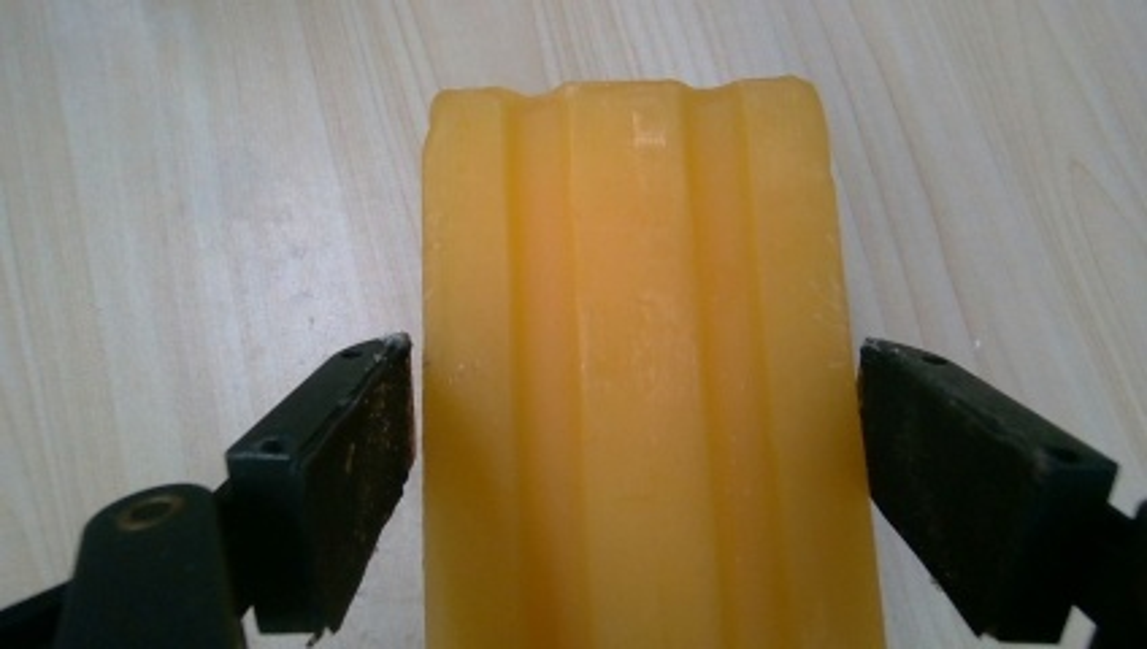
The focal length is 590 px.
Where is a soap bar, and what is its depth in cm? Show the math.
Pixel: (647, 493)
Edges: (427, 369), (851, 361)
Size in pixels = sqrt((851 - 427)^2 + (369 - 361)^2) = 424 px
Real size: about 5.9 cm
Distance from the camera = focal length * real size / size in pixels = 590 * 5.9 / 424 = 8.2 cm
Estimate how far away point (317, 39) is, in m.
0.198
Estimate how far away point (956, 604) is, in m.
0.072
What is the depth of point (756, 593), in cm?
7.7
